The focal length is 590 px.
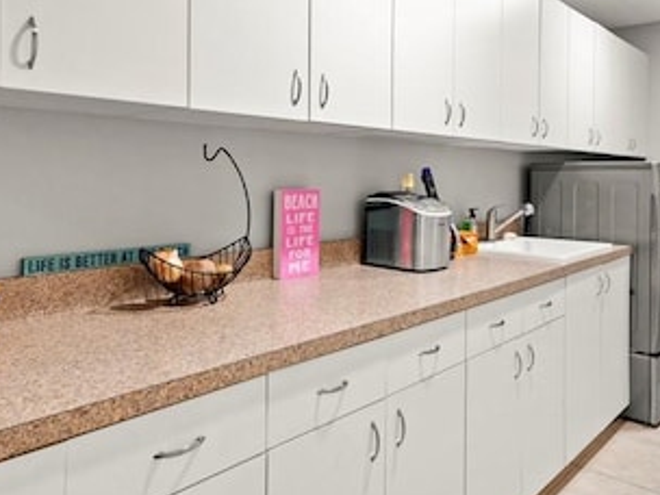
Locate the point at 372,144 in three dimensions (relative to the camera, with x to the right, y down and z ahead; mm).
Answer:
(184, -444, 2438)

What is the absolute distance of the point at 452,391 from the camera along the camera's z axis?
171cm

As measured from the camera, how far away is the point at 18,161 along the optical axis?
1.47 metres

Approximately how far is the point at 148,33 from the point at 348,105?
26.2 inches

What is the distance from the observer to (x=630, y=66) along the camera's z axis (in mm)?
3703

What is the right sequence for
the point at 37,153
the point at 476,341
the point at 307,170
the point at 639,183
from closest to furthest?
the point at 37,153, the point at 476,341, the point at 307,170, the point at 639,183

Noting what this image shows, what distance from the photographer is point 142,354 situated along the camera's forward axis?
117 cm

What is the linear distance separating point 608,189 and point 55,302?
268cm

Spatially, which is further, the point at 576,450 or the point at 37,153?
the point at 576,450

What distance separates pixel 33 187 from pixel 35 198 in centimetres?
3

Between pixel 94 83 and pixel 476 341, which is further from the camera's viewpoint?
pixel 476 341

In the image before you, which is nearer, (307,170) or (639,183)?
(307,170)

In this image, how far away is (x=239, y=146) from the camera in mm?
1945

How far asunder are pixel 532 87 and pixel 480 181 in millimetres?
633

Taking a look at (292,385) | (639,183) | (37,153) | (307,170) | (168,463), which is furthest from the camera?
(639,183)

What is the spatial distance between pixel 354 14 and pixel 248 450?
4.11 ft

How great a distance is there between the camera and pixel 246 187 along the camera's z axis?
197 cm

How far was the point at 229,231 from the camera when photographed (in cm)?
194

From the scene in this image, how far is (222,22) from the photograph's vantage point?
1.40m

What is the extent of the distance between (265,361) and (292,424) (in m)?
0.17

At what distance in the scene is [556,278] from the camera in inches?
89.3

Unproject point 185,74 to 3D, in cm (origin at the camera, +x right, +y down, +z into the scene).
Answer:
(-33, -41, 134)

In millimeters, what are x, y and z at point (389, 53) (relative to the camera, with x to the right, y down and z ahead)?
(201, -646, 1869)
